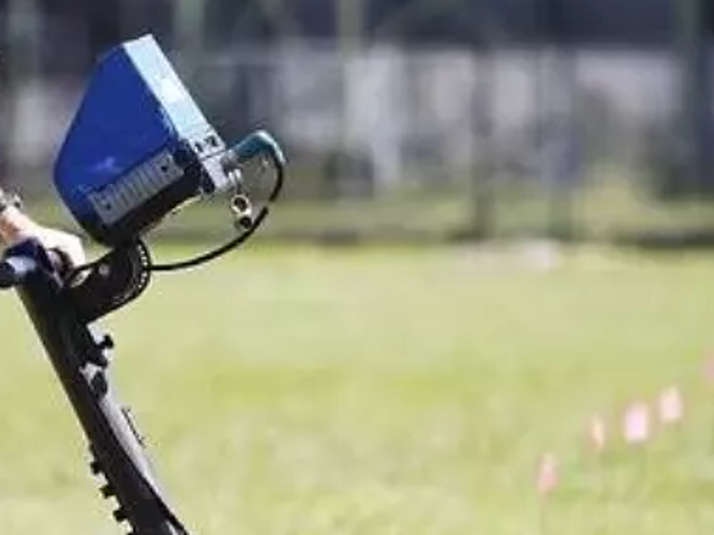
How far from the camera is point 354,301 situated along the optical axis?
56.0 metres

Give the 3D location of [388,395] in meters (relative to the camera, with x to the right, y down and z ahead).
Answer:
(0.15, 0.61, 38.93)

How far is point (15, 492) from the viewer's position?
1213 inches

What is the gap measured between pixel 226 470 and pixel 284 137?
154 feet

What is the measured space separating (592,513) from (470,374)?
13256 millimetres

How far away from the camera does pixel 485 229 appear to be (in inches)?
2988

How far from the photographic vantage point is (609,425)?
35114mm

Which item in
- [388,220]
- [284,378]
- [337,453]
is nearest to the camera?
[337,453]

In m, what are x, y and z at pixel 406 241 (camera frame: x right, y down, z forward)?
(0.46, -0.24, 75.18)

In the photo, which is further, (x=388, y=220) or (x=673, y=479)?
(x=388, y=220)

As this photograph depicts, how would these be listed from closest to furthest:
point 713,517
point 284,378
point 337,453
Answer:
1. point 713,517
2. point 337,453
3. point 284,378

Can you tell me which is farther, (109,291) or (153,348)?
(153,348)

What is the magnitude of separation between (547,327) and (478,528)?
21963 mm

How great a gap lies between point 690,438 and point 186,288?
82.3 feet

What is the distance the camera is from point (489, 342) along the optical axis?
4630 centimetres

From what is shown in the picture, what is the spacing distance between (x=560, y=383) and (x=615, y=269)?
25.1 m

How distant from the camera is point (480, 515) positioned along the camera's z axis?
28.0m

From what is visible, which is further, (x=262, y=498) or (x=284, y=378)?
(x=284, y=378)

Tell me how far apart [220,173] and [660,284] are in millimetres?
45279

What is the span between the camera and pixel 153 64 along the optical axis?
14302 millimetres

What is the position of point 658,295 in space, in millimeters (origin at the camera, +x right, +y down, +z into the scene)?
(2078, 194, 56034)

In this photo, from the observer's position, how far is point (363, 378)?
135ft

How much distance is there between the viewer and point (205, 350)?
4543 cm
